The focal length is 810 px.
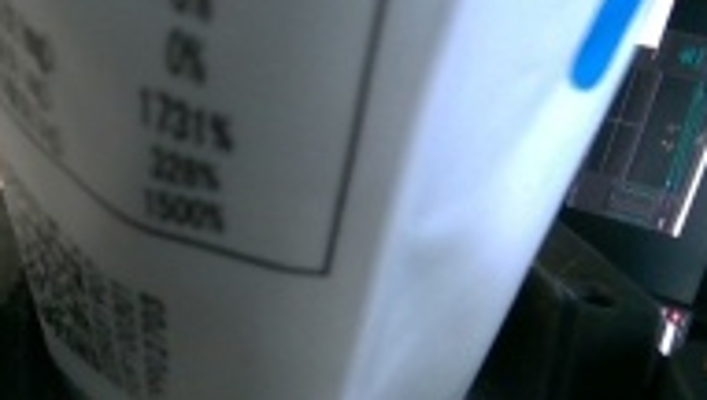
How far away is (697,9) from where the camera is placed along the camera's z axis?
125.6 cm

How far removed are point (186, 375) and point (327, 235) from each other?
2.0 centimetres

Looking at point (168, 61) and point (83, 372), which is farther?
point (83, 372)

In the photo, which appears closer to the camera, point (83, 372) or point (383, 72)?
point (383, 72)

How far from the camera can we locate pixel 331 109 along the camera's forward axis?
4.5 cm

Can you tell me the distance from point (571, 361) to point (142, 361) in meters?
0.04

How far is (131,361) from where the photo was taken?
6.5 centimetres

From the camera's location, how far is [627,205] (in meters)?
1.32

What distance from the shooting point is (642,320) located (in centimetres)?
8.2

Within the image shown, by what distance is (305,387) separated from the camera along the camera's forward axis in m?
0.06

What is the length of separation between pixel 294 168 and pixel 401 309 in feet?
0.05

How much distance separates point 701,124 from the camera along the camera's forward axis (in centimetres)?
128.3

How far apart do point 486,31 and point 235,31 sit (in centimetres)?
1.3

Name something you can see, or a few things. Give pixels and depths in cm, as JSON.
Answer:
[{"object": "pouch", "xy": [231, 16], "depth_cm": 4.2}]

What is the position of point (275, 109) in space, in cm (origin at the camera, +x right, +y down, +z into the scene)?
(-0.4, -0.5, 4.6)

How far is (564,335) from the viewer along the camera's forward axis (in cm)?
8.2

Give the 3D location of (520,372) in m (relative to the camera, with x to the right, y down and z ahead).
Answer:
(0.016, 0.017, 0.087)
